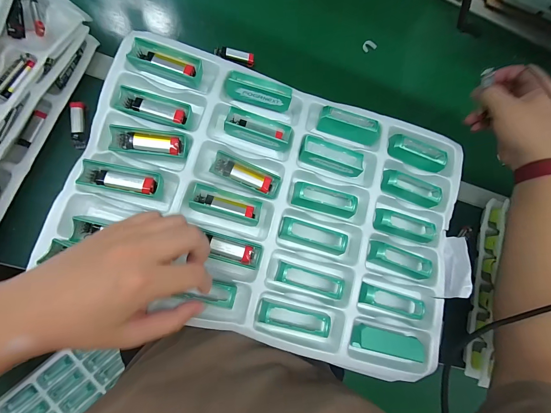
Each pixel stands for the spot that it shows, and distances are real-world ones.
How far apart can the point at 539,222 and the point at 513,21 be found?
2.062ft

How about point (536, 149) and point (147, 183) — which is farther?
point (536, 149)

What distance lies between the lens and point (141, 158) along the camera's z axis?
294 mm

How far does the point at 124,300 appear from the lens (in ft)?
0.587

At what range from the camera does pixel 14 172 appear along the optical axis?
34.5 centimetres

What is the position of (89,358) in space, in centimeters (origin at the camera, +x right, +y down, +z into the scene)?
(-57.5, 47.1, 79.7)

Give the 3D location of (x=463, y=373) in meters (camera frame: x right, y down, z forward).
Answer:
(0.313, 0.279, 0.430)

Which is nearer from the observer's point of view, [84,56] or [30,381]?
[84,56]

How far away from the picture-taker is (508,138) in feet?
1.095

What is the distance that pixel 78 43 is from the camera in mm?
371

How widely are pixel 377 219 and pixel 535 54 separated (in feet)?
1.922

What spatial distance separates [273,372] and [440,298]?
22.2cm

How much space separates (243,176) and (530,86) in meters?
0.375

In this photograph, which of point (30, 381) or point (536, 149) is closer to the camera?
point (536, 149)

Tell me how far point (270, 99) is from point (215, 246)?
0.189 m

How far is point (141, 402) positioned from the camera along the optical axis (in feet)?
0.722

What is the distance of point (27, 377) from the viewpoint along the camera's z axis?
2.495 ft

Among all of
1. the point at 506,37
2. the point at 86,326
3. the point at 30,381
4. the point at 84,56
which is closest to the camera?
the point at 86,326

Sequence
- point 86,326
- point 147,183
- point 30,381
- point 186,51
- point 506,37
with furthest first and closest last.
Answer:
1. point 30,381
2. point 506,37
3. point 186,51
4. point 147,183
5. point 86,326

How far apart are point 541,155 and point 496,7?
552 mm

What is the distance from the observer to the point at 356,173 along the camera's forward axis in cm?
32.3

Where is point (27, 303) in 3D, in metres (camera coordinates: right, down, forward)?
(-0.172, 0.067, 0.179)

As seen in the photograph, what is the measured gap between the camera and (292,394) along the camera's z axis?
0.269m
